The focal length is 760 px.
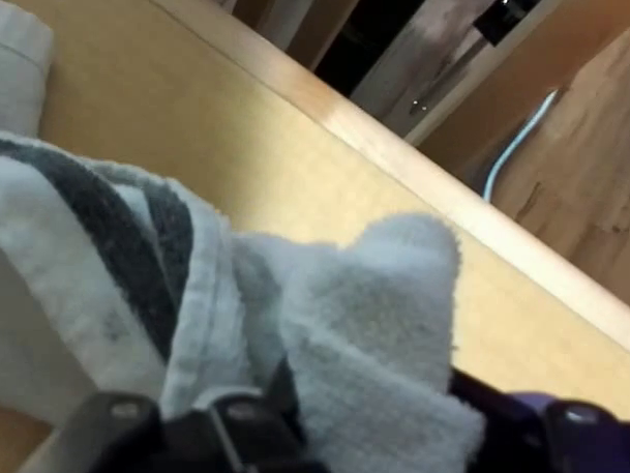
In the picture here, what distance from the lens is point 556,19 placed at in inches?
14.54

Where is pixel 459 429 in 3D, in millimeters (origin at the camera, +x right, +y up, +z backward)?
(24, -33, -131)

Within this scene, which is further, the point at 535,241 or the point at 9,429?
the point at 535,241

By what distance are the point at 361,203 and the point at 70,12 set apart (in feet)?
0.479

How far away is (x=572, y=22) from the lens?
0.368 meters

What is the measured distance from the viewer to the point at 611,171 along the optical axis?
1.337 meters

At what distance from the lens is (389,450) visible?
5.07 inches

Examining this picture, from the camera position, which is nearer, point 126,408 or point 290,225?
point 126,408

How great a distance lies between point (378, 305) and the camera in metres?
0.136

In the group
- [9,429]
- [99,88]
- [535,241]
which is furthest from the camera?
[535,241]

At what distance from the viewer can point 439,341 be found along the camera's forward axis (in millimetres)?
139

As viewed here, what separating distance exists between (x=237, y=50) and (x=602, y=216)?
1.089m

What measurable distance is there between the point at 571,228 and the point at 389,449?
1.214 m

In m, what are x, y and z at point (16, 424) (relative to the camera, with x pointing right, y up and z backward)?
(-0.110, -0.070, -0.265)

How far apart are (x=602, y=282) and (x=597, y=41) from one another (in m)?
0.967

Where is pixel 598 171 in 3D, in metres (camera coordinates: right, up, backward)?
(0.452, 0.102, -1.327)

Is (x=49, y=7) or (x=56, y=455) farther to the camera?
(x=49, y=7)

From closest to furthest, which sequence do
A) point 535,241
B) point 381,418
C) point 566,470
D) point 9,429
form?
point 566,470 < point 381,418 < point 9,429 < point 535,241

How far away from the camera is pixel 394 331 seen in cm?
13.6

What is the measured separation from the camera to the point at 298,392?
13.1 centimetres

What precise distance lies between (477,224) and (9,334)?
0.206 meters

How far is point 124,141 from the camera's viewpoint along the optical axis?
1.004 feet

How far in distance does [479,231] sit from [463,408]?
21.8cm
